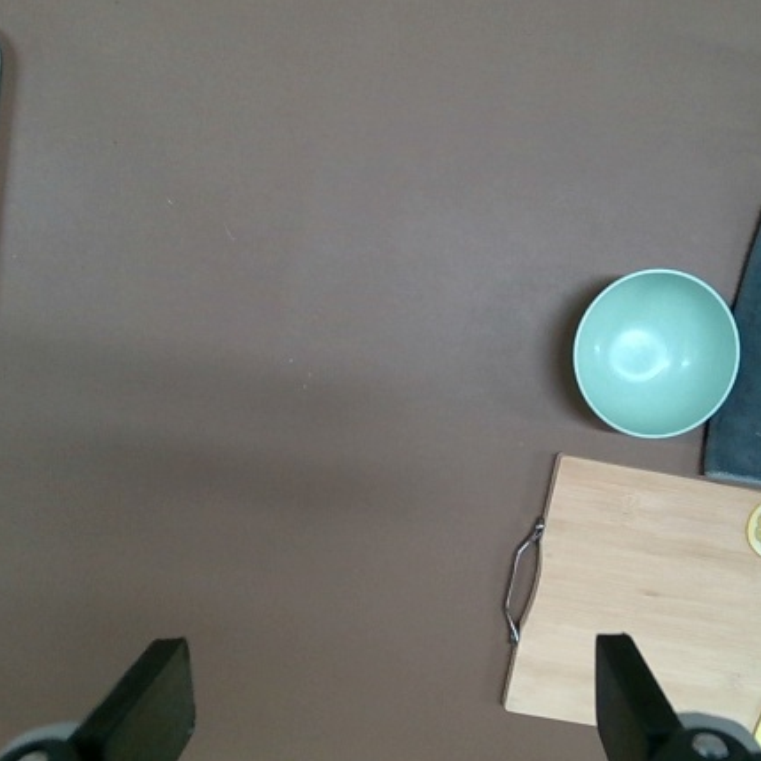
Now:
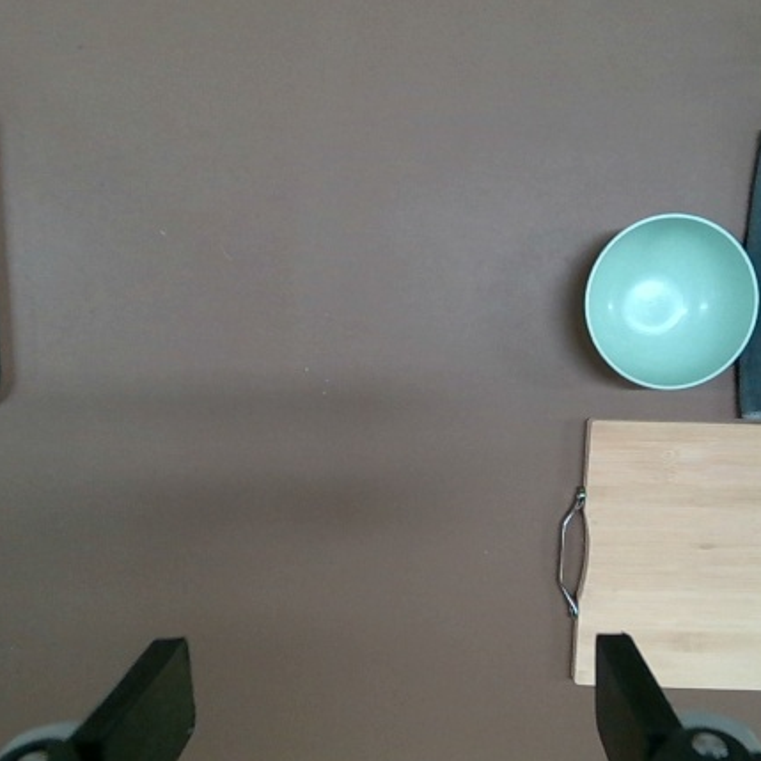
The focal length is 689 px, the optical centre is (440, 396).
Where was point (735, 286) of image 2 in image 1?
[718, 348]
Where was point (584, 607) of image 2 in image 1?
[525, 636]
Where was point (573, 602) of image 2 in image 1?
[516, 629]
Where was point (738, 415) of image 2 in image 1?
[701, 472]
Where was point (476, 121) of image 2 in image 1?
[497, 147]
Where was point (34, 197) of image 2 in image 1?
[43, 143]
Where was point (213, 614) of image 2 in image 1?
[155, 590]
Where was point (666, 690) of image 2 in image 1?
[591, 728]
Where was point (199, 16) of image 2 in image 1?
out of view
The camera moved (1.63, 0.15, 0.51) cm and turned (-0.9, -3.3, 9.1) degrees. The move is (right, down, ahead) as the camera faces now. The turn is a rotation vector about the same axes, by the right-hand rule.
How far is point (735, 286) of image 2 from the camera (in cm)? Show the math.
Match in image 1: (718, 348)
Lens distortion: small
Corrected for the turn = (718, 348) rotated by (0.9, 3.3, -9.1) degrees = (753, 288)
Parallax in x = 753 − 735 = 18 px
Pixels from centre = 753 − 440 = 313 px
Depth = (focal length × move right − pixels from centre × move ahead) / parallax = (689 × 1.63 − 313 × 0.51) / 18 = (1123.07 − 159.63) / 18 = 963.44 / 18 = 53.5 cm
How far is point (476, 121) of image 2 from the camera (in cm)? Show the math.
Match in image 1: (497, 147)
Lens distortion: small
Corrected for the turn = (497, 147) rotated by (0.9, 3.3, -9.1) degrees = (496, 124)
Parallax in x = 496 − 476 = 20 px
Pixels from centre = 496 − 440 = 56 px
Depth = (focal length × move right − pixels from centre × move ahead) / parallax = (689 × 1.63 − 56 × 0.51) / 20 = (1123.07 − 28.56) / 20 = 1094.51 / 20 = 54.7 cm
